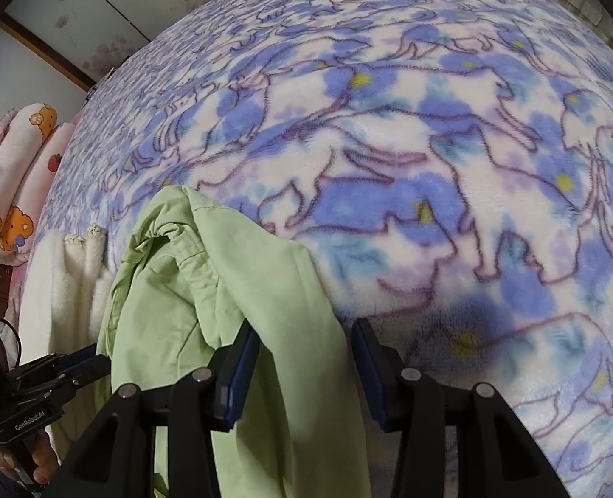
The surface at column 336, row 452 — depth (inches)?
About 3 inches from the camera.
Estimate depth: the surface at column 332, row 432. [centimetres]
I'd say 9 centimetres.
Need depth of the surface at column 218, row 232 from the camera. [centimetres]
Looks like 14 centimetres.
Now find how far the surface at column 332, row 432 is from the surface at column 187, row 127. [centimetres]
About 29 centimetres, straight-line.
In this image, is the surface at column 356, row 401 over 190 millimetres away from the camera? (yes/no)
No
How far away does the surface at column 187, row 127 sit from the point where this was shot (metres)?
Approximately 0.24 metres.
